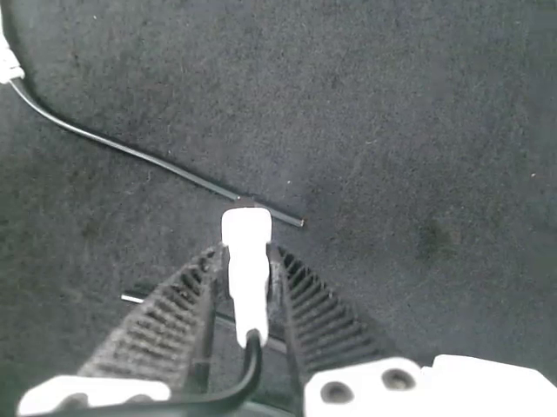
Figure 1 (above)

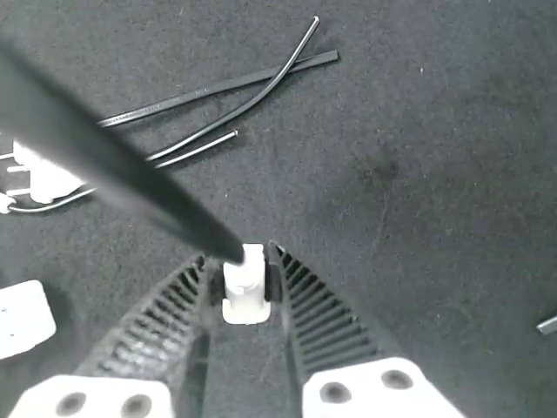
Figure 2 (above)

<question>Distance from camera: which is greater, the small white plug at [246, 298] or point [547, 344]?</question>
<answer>point [547, 344]</answer>
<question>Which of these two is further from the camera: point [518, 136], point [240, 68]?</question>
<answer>point [240, 68]</answer>
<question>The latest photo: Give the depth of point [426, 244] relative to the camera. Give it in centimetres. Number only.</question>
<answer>17.2</answer>
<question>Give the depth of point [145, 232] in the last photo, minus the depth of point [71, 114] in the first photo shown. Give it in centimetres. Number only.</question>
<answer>3.5</answer>
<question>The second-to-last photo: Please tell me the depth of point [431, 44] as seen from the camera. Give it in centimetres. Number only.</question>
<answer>16.8</answer>
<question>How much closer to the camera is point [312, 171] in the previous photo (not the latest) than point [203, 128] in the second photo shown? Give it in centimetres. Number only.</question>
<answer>2.6</answer>
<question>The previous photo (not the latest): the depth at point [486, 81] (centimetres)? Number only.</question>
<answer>17.1</answer>
